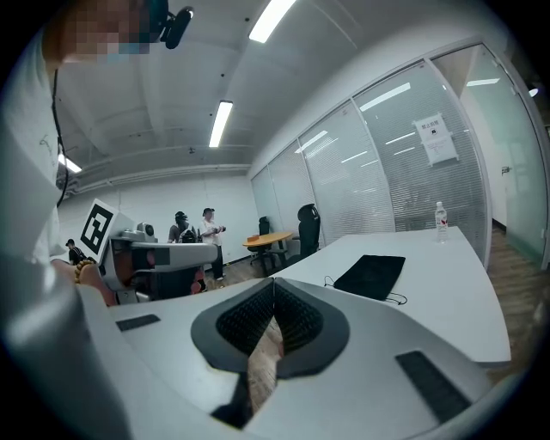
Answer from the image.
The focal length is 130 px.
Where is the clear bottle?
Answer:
The clear bottle is on the white table, beyond the black drawstring pouch.
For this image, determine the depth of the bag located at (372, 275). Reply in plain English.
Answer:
Looks like 0.5 meters.
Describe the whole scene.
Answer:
This is a bright office or lab with white walls, strip lights and glass partitions fitted with blinds. A white table stands on the right, with dark office chairs and a wooden-topped table further back. Several people are in the room, including one close to the camera on the left.
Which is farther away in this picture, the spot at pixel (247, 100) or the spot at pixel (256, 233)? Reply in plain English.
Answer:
I think the spot at pixel (256, 233).
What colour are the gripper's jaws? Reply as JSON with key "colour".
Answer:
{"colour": "black"}
